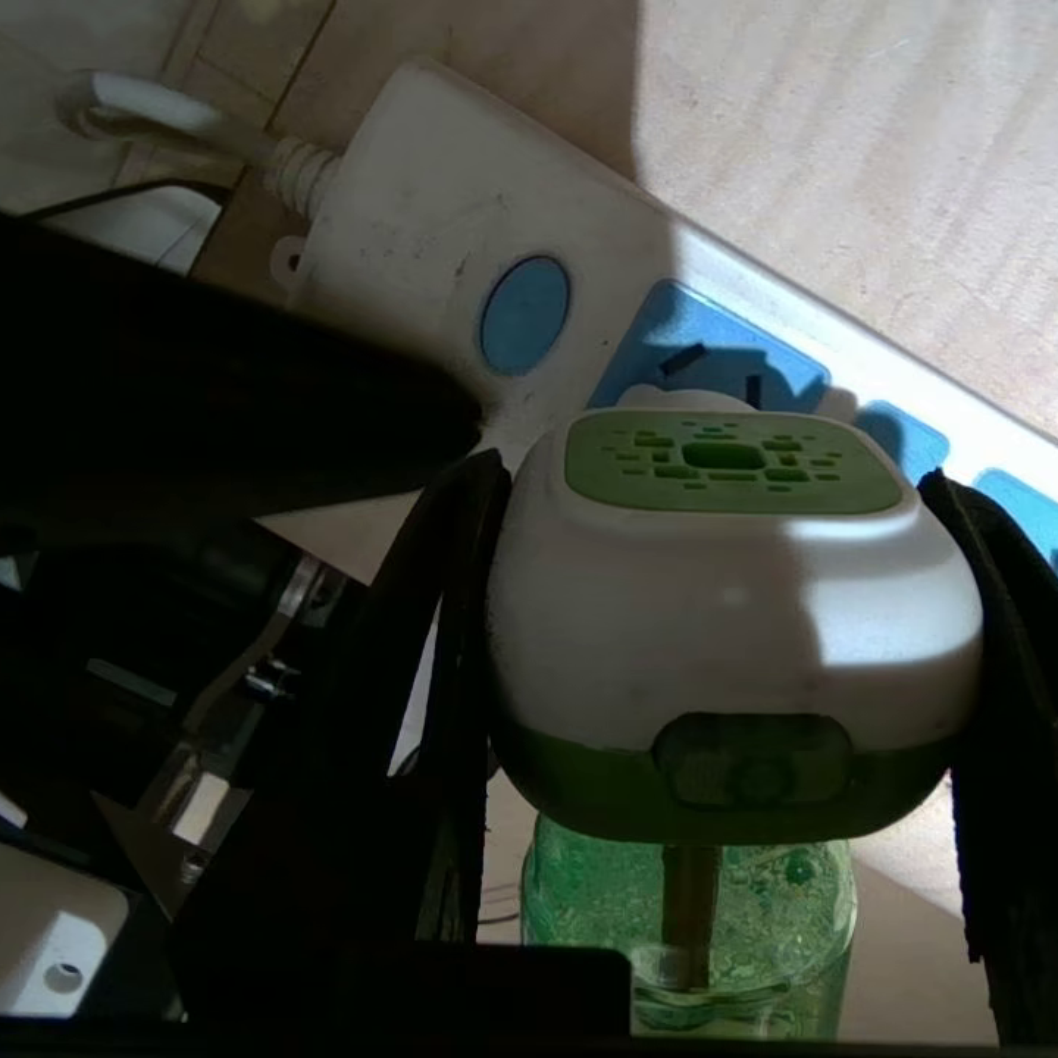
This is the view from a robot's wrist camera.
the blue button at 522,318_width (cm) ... 1.5
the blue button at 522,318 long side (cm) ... 2.3
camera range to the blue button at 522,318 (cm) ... 17.6
